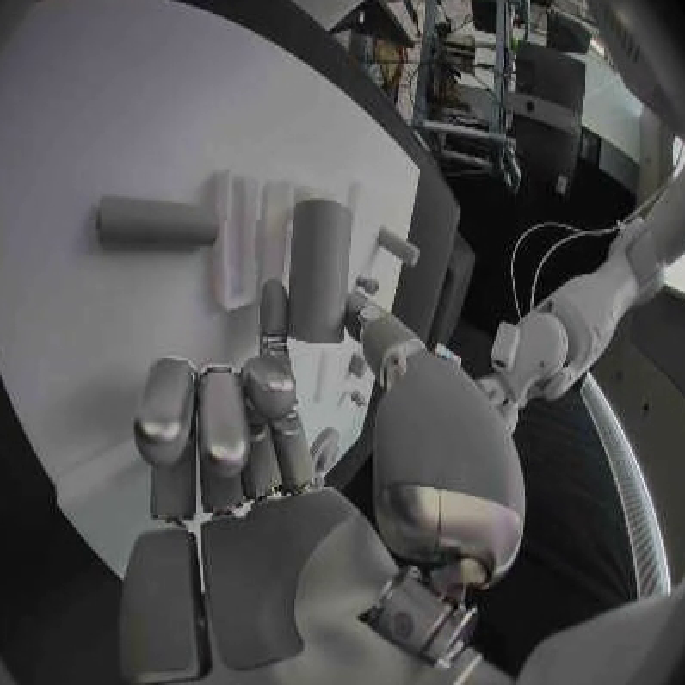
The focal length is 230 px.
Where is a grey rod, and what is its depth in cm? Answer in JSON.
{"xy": [150, 219], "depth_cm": 7.0}
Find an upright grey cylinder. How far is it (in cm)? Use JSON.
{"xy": [319, 262], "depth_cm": 11.5}
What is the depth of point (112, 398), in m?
0.09
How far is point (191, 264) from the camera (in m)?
0.10
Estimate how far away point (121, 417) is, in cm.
9.4
